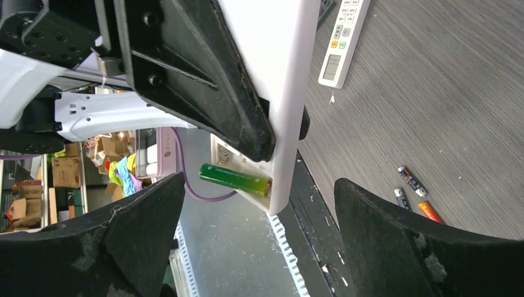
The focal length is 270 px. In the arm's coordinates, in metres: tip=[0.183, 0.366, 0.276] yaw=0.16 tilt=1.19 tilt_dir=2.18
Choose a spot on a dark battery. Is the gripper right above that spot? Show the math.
Dark battery: at (409, 179)
Spot straight below the gripper: (258, 179)
Gap right in the picture ≈ -0.002 m
Gap up in the picture ≈ -0.001 m
Picture right, in the arm's axes = (cos(yaw), sin(yaw)) = (cos(0.16), sin(0.16)) = (0.987, 0.159)
Picture up, in the arm's axes = (-sin(yaw), cos(yaw)) = (-0.159, 0.987)
Move = gap right · picture right + gap up · picture up = -0.002 · (0.987, 0.159) + (-0.001) · (-0.159, 0.987) = (-0.002, -0.001) m
Goal = tip + move = (0.183, 0.366) + (-0.002, -0.001) = (0.181, 0.365) m
Distance to move = √((-0.002)² + (-0.001)²) = 0.002 m
Lined up (within 0.02 m)? 0.002 < 0.02, so yes
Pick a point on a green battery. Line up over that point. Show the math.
Green battery: at (255, 185)
Spot straight below the gripper: (258, 179)
Gap right in the picture ≈ 0.002 m
Gap up in the picture ≈ -0.003 m
Picture right, in the arm's axes = (cos(yaw), sin(yaw)) = (cos(0.16), sin(0.16)) = (0.987, 0.159)
Picture up, in the arm's axes = (-sin(yaw), cos(yaw)) = (-0.159, 0.987)
Move = gap right · picture right + gap up · picture up = 0.002 · (0.987, 0.159) + (-0.003) · (-0.159, 0.987) = (0.002, -0.003) m
Goal = tip + move = (0.183, 0.366) + (0.002, -0.003) = (0.185, 0.363) m
Distance to move = √(0.002² + (-0.003)²) = 0.004 m
Lined up before the move (within 0.02 m)? 0.004 < 0.02, so yes
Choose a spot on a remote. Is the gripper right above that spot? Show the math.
Remote: at (330, 77)
Spot straight below the gripper: (258, 179)
Gap right in the picture ≈ -0.099 m (measured parallel to the ground, though from here the point appears right of the landing spot)
Gap up in the picture ≈ 0.150 m
Picture right, in the arm's axes = (cos(yaw), sin(yaw)) = (cos(0.16), sin(0.16)) = (0.987, 0.159)
Picture up, in the arm's axes = (-sin(yaw), cos(yaw)) = (-0.159, 0.987)
Move = gap right · picture right + gap up · picture up = -0.099 · (0.987, 0.159) + 0.150 · (-0.159, 0.987) = (-0.122, 0.132) m
Goal = tip + move = (0.183, 0.366) + (-0.122, 0.132) = (0.061, 0.498) m
Distance to move = √((-0.122)² + 0.132²) = 0.180 m
Lined up (within 0.02 m)? 0.180 ≥ 0.02, so no
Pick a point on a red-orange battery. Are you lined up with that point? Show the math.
Red-orange battery: at (422, 205)
Spot straight below the gripper: (258, 179)
Gap right in the picture ≈ 0.011 m
Gap up in the picture ≈ -0.030 m
Picture right, in the arm's axes = (cos(yaw), sin(yaw)) = (cos(0.16), sin(0.16)) = (0.987, 0.159)
Picture up, in the arm's axes = (-sin(yaw), cos(yaw)) = (-0.159, 0.987)
Move = gap right · picture right + gap up · picture up = 0.011 · (0.987, 0.159) + (-0.030) · (-0.159, 0.987) = (0.016, -0.028) m
Goal = tip + move = (0.183, 0.366) + (0.016, -0.028) = (0.199, 0.338) m
Distance to move = √(0.016² + (-0.028)²) = 0.032 m
Lined up (within 0.02 m)? 0.032 ≥ 0.02, so no
